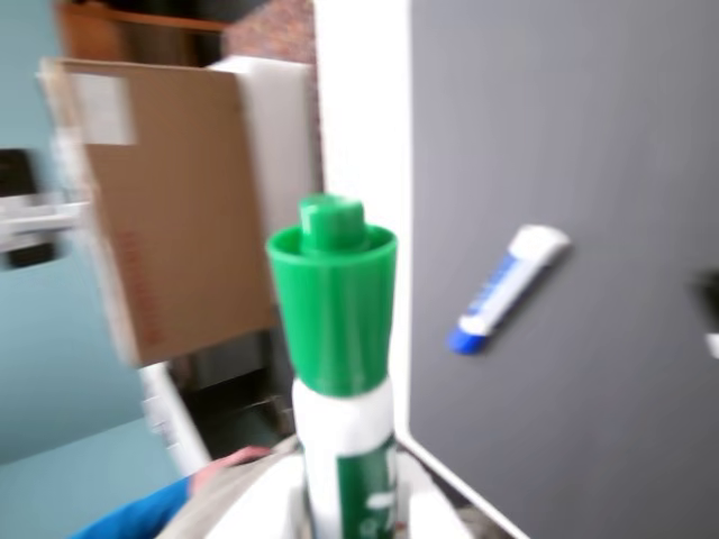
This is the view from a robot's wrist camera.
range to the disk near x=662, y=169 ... disk not found
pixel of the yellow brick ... not in the image
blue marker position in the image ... x=506, y=286
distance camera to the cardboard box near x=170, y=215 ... 57.5 cm
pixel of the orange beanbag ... no orange beanbag in this image
